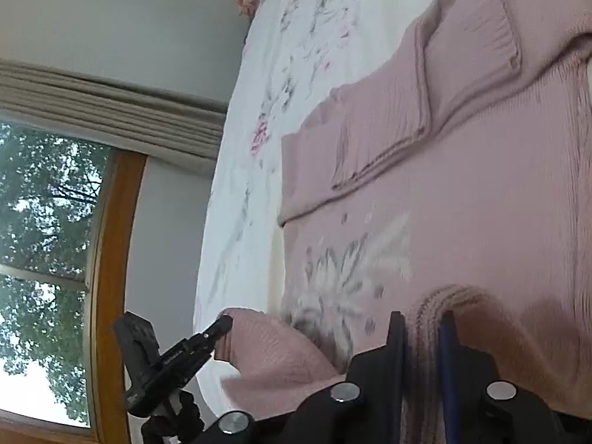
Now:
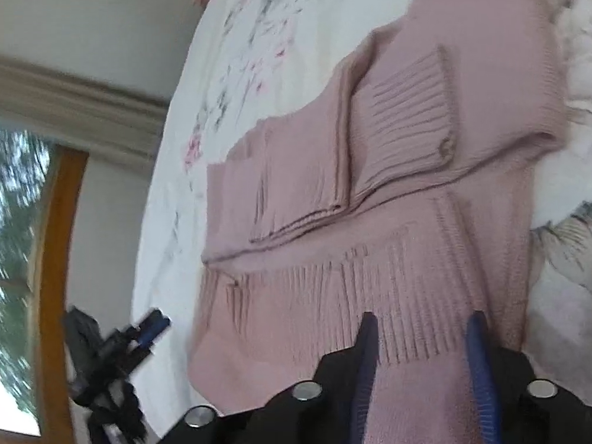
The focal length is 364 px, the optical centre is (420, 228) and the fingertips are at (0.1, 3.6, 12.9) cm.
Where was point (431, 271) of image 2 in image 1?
[512, 160]
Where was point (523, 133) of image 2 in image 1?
[574, 34]
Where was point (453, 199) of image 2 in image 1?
[525, 101]
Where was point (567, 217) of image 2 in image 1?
out of view
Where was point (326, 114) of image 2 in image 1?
[404, 65]
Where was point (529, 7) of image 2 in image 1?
out of view
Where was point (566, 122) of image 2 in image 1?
out of view
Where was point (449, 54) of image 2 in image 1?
out of view
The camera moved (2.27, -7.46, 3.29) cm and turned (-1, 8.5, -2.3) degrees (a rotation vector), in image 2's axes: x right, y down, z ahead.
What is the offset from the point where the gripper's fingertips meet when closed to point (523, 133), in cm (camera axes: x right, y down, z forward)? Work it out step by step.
In image 1: (574, 34)
Lens distortion: too large to triangulate
Depth ≈ 17.2 cm
Right of the camera ≈ 5.1 cm
Down from the camera ≈ -4.7 cm
From the fingertips = (right, down, depth) - fingertips = (5.1, -4.7, 17.2) - (0.1, 3.6, 12.9) = (5.0, -8.3, 4.3) cm
Would the fingertips close on that exact spot? no
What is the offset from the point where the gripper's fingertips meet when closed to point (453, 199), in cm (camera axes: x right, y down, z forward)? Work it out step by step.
In image 1: (525, 101)
Lens distortion: too large to triangulate
Depth ≈ 20.4 cm
Right of the camera = (x - centre x) * depth / focal length = (453 - 420) * 20.4 / 364 = 1.8 cm
Down from the camera = (y - centre y) * depth / focal length = (199 - 228) * 20.4 / 364 = -1.6 cm
From the fingertips = (right, down, depth) - fingertips = (1.8, -1.6, 20.4) - (0.1, 3.6, 12.9) = (1.7, -5.2, 7.5) cm
Would the fingertips close on that exact spot? no
